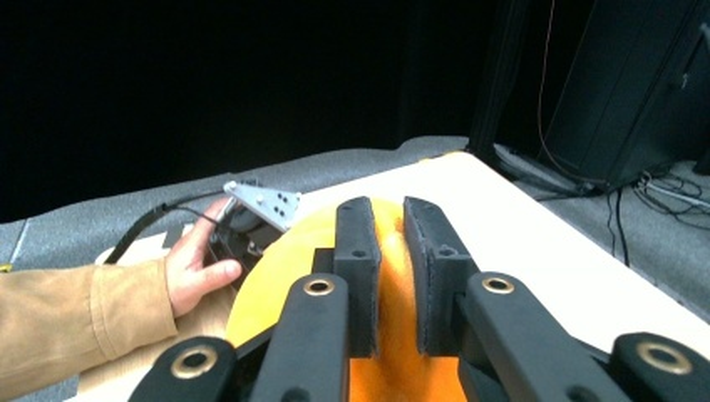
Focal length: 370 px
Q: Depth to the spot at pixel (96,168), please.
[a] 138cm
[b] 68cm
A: [a]
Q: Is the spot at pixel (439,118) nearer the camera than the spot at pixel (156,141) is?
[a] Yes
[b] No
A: [b]
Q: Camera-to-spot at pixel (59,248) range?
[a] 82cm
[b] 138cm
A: [b]
